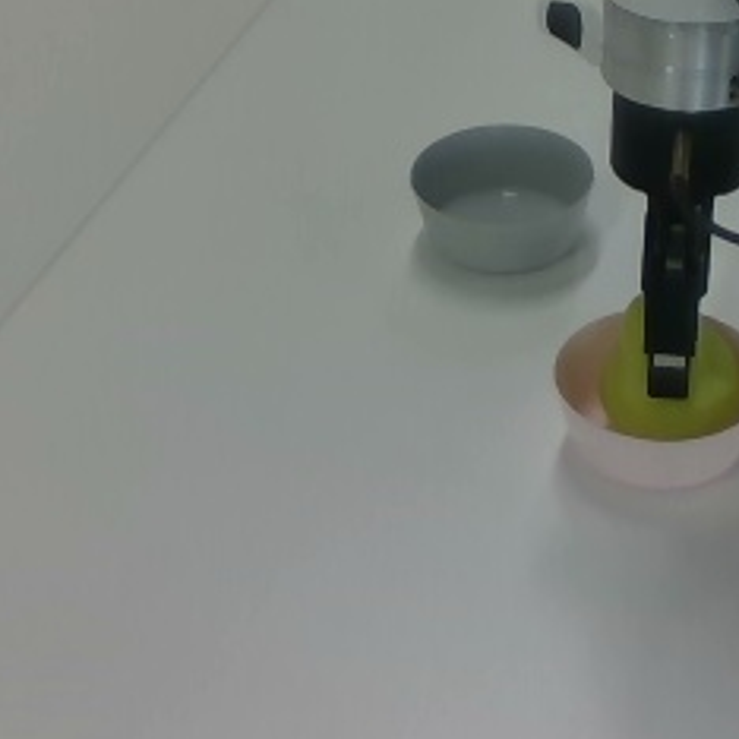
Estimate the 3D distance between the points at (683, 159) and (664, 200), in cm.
2.6
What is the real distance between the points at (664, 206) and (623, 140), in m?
0.039
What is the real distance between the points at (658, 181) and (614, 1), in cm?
9.5
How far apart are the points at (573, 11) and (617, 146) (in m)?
0.071
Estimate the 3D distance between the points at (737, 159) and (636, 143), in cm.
5.0
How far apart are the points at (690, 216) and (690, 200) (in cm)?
0.9
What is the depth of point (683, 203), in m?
0.951
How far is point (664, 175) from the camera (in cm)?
94.6
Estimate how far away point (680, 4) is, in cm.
88.8
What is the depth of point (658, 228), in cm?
96.1
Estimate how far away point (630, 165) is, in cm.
95.7
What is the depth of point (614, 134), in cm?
96.4
